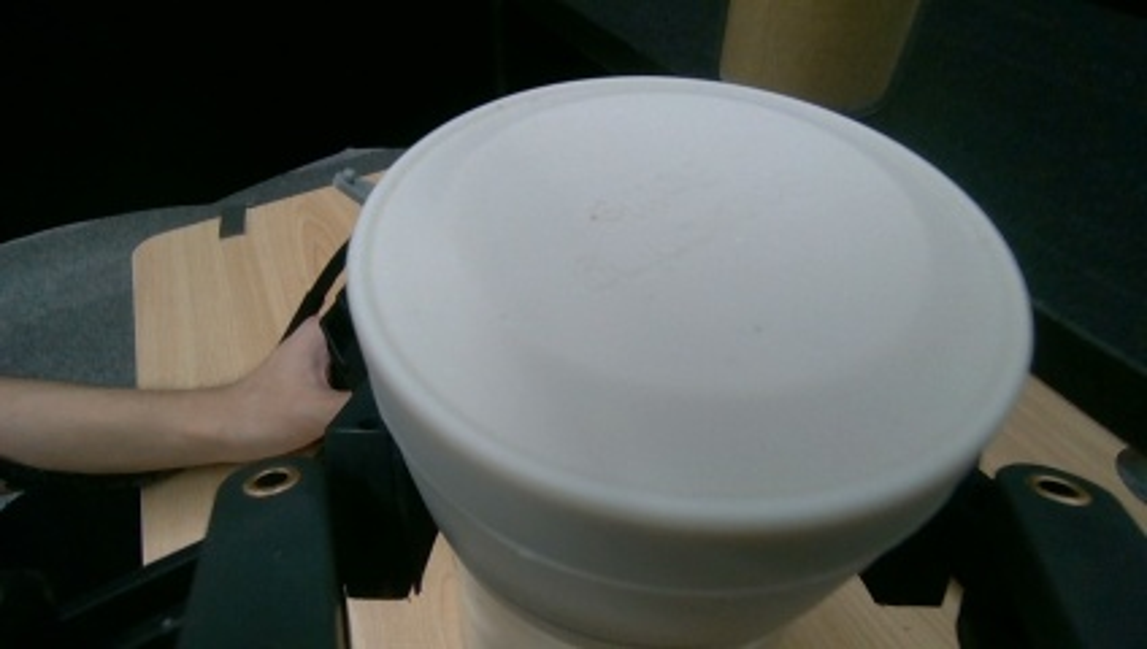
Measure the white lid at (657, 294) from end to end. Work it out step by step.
Actual size ≈ 7.2 cm
Edges: (353, 294), (1023, 294)
Apparent size = 1023 - 353 = 670 px
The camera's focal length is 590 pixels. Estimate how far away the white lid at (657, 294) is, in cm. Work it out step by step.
Distance from the camera = focal length × actual size / apparent size = 590 × 7.2 / 670 = 6.3 cm
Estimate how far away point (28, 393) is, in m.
0.288
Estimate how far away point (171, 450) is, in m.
0.297
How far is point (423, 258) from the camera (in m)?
0.065
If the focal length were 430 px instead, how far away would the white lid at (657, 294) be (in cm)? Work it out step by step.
Distance from the camera = focal length × actual size / apparent size = 430 × 7.2 / 670 = 4.6 cm
